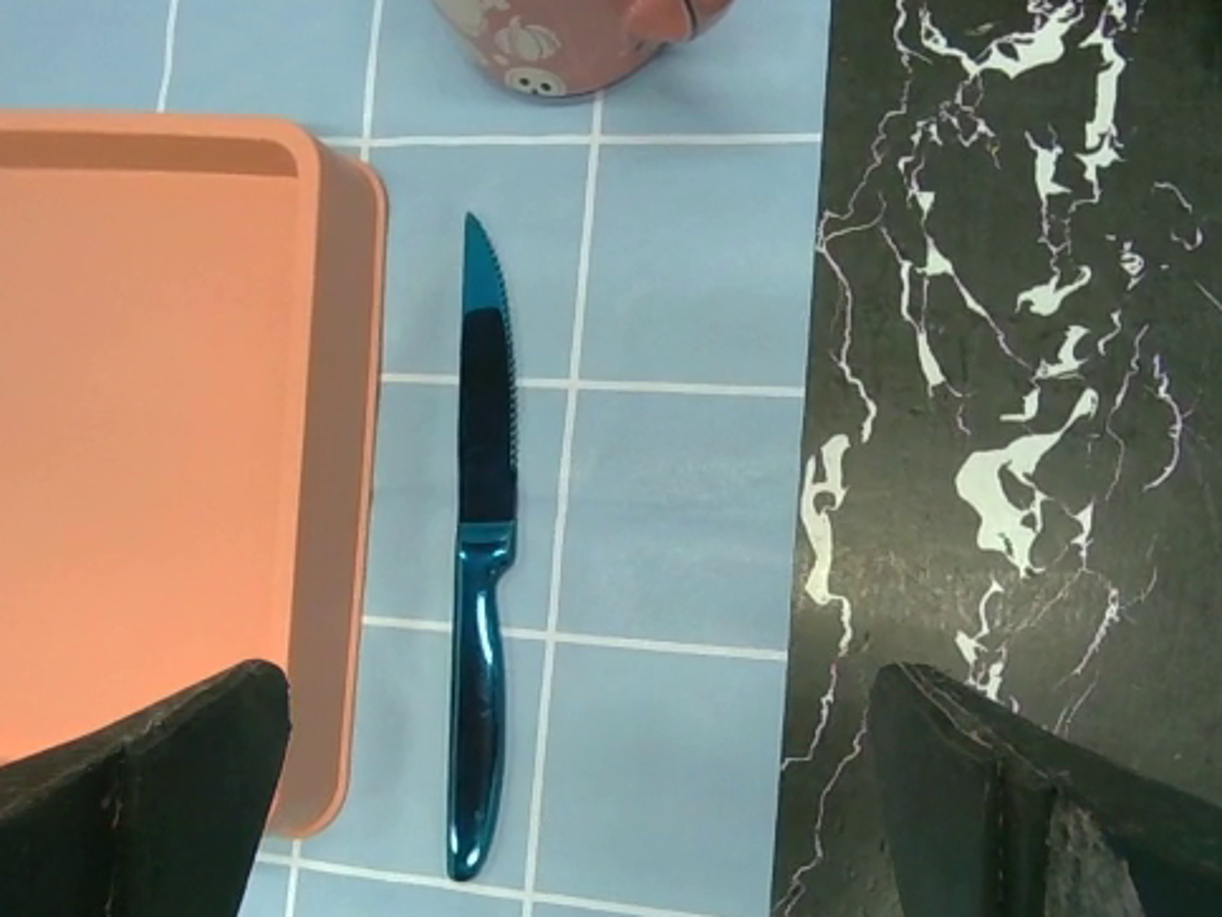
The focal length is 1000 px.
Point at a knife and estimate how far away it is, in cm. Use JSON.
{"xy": [486, 531], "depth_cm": 32.1}
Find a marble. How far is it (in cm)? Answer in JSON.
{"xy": [1119, 481], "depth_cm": 29.0}
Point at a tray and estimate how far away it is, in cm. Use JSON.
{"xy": [104, 324], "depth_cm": 34.0}
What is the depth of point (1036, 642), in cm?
29.2
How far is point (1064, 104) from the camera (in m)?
0.300
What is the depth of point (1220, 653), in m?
0.282
